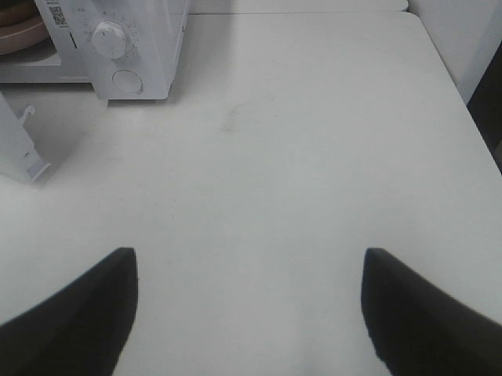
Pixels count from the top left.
Q1. please estimate depth for the round button at 128,81
(Unit: mm) No need to be exact. Spell it out.
A1. Four hundred ninety-four millimetres

Q2. To pick up the round button at 128,81, how wide is it across, in mm? No need to be exact. Spell it out.
A2. Thirty-five millimetres

Q3. 18 millimetres of clearance, enough for the knob at 110,39? True or false?
A3. False

